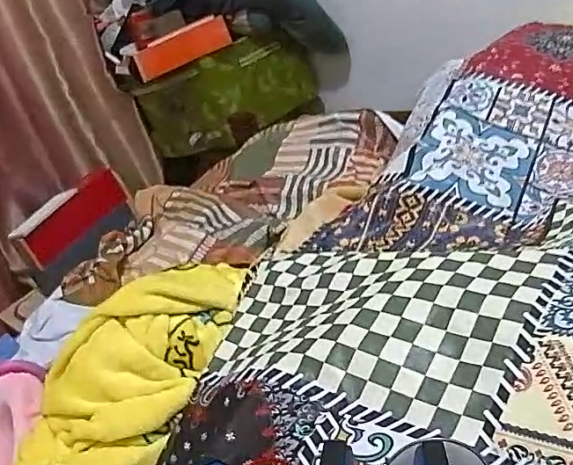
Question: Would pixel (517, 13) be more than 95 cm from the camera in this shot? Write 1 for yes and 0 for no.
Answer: 1

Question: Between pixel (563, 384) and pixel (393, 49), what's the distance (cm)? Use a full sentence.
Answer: Pixel (563, 384) and pixel (393, 49) sit about 154.2 cm from each other.

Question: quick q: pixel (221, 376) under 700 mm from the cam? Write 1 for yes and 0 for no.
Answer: 1

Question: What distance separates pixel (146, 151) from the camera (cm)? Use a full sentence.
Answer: The distance from the camera to pixel (146, 151) is 185.9 cm.

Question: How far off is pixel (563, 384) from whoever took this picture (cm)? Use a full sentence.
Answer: Pixel (563, 384) lies at roughly 23.7 cm from the camera.

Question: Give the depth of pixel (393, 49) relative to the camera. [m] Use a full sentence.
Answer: The depth of pixel (393, 49) is 1.621 m.

